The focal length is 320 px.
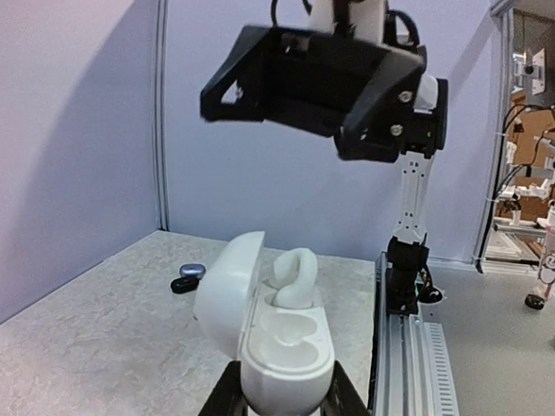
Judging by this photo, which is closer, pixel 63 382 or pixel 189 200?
pixel 63 382

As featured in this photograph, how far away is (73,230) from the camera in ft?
2.312

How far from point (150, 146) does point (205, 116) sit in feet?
3.000

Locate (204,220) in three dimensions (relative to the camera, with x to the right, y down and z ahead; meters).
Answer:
(-0.243, 0.041, 1.051)

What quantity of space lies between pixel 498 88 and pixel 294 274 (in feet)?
2.898

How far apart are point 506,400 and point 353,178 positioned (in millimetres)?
662

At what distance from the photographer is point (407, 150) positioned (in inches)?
20.89

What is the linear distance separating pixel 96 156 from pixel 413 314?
86.1 centimetres

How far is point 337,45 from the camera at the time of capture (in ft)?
0.575

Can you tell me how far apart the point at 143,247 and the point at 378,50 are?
34.85 inches

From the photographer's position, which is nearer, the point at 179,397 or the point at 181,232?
the point at 179,397

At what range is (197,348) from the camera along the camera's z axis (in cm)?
50.6

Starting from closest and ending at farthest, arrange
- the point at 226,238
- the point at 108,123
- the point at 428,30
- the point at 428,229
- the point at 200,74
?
the point at 428,30
the point at 108,123
the point at 428,229
the point at 200,74
the point at 226,238

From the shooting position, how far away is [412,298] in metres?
0.640

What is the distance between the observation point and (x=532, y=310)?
56.7 cm

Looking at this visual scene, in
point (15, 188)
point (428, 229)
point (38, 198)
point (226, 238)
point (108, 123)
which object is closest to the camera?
point (15, 188)

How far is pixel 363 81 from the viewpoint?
0.179m

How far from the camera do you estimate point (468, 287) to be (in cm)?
69.6

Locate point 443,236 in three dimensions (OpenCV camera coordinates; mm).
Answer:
(472, 81, 834)

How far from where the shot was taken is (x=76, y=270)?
2.363 ft

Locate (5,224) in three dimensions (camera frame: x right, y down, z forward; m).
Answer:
(-0.572, 0.033, 0.508)

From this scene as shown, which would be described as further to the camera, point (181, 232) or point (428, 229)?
point (181, 232)

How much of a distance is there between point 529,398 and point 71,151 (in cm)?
106.7
